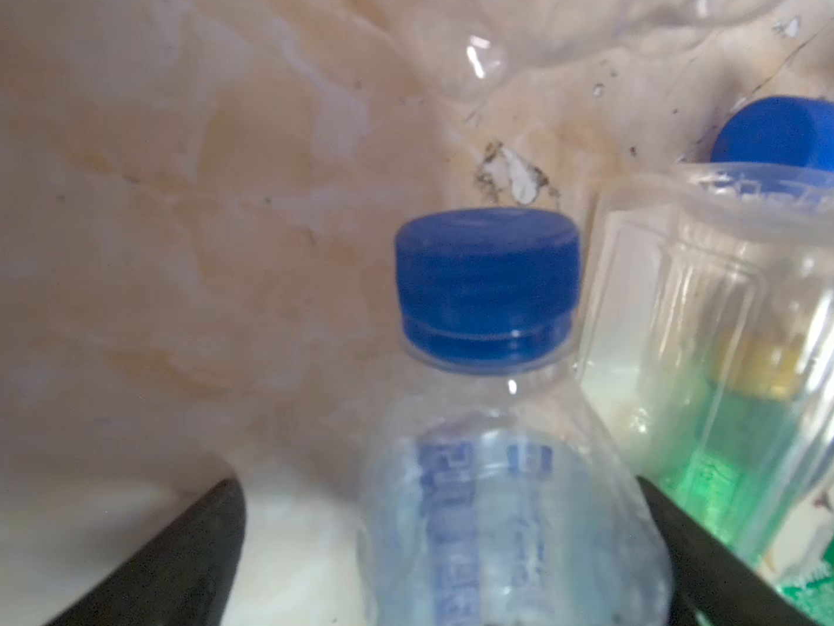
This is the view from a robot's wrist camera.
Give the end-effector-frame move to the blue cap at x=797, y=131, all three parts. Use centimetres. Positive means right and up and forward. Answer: (+10.7, +7.1, +5.8)
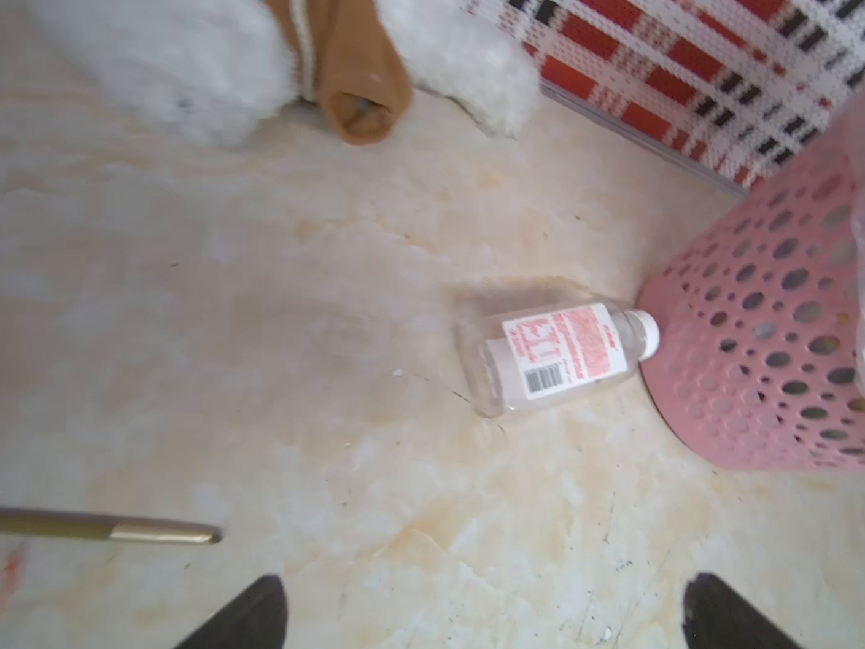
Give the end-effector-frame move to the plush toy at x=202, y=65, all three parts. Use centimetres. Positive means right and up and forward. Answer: (-14.3, +12.0, +18.9)
